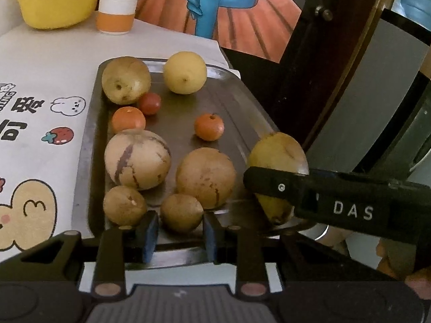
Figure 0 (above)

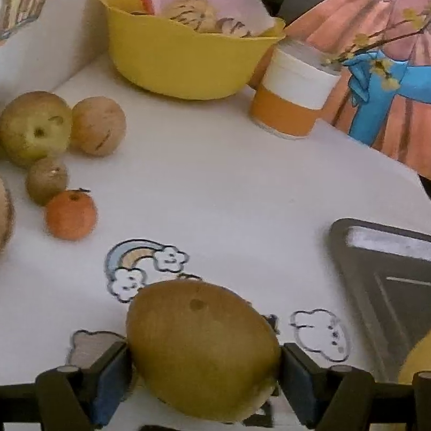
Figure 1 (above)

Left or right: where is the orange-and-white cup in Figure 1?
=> right
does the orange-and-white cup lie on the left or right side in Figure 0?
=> left
